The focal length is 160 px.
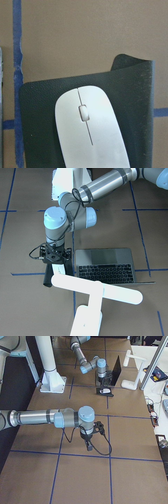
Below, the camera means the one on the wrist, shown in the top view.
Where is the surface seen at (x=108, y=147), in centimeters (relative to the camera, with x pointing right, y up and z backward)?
(2.3, -6.0, -15.4)

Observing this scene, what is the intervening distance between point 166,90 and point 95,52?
93mm

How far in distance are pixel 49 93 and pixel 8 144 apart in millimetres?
66

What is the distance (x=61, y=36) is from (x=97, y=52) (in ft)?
0.15

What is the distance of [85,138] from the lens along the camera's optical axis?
6.11 inches

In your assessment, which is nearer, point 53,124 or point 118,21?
point 53,124

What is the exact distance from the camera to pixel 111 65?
18.7 centimetres

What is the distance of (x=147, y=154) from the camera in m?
0.17

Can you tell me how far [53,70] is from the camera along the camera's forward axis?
0.606ft

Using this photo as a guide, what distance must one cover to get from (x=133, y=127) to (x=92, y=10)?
0.15 metres

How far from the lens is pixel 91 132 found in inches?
6.13

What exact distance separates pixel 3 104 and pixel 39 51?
2.71 inches

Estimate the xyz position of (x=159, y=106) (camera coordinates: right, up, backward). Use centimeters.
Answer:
(8.6, -2.5, -18.1)

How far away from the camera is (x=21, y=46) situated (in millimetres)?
188

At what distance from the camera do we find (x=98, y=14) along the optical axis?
19.7 cm

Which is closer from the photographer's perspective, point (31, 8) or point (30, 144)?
point (30, 144)

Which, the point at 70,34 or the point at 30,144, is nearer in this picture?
the point at 30,144

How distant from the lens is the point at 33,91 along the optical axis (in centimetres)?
17.9

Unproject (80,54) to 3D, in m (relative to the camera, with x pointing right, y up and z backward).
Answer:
(-0.003, 0.034, -0.188)

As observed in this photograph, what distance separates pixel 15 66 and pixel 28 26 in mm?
49

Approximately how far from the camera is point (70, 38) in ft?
0.63
